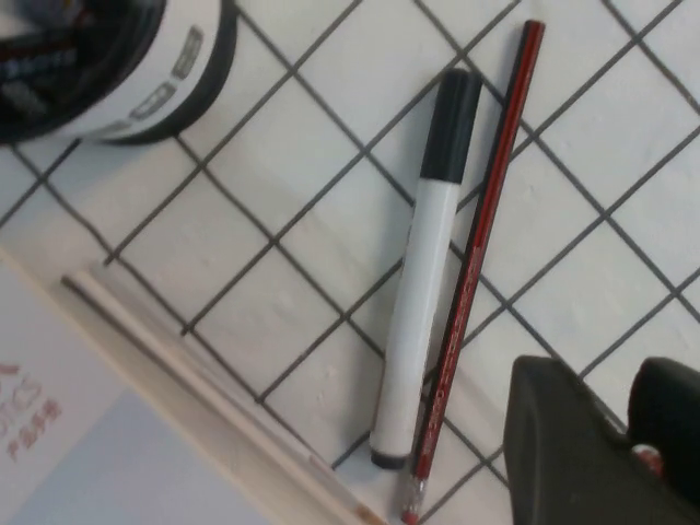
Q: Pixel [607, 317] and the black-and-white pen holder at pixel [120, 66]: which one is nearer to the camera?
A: black-and-white pen holder at pixel [120, 66]
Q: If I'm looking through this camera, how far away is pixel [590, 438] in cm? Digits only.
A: 8.4
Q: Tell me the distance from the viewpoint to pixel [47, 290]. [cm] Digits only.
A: 20.3
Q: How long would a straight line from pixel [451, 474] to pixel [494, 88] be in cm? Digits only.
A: 14.9
